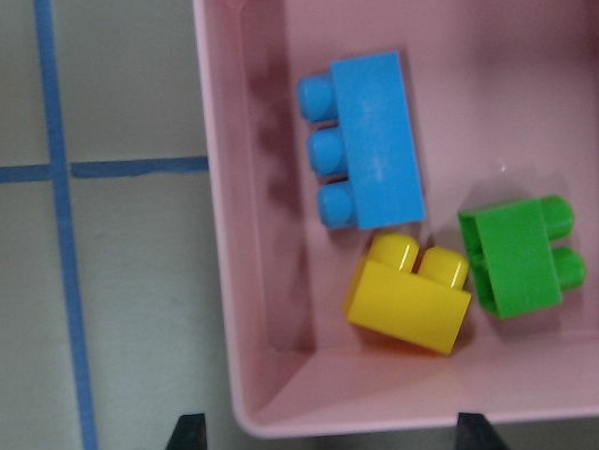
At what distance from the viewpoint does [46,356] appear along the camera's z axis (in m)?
0.34

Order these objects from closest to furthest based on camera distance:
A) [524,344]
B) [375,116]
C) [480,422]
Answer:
[480,422] < [375,116] < [524,344]

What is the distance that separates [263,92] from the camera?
330 millimetres

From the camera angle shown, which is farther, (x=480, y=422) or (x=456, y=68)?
(x=456, y=68)

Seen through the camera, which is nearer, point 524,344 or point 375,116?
point 375,116

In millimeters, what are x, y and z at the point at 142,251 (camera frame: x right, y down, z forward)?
(-102, 17, 338)

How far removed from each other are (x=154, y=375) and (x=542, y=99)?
0.30 m

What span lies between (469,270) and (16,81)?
30.6 centimetres

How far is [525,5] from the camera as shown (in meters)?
0.33

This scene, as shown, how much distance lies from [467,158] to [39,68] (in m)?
0.28

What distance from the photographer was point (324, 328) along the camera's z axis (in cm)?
33.4

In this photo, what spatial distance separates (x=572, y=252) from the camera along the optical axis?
0.32 m

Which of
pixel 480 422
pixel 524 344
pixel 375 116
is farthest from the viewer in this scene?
pixel 524 344

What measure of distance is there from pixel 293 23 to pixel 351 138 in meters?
0.09

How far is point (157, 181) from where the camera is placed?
336mm

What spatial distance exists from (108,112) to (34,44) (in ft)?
0.21

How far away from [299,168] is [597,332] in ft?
0.71

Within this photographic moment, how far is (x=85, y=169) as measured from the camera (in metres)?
0.34

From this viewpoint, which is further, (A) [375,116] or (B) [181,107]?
(B) [181,107]

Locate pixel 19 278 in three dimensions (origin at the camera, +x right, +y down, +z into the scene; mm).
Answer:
(-182, 35, 338)

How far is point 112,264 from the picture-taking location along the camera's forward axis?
33.8 centimetres

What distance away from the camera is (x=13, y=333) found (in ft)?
1.12

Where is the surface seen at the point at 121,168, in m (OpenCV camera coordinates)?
(-0.114, -0.036, 0.335)
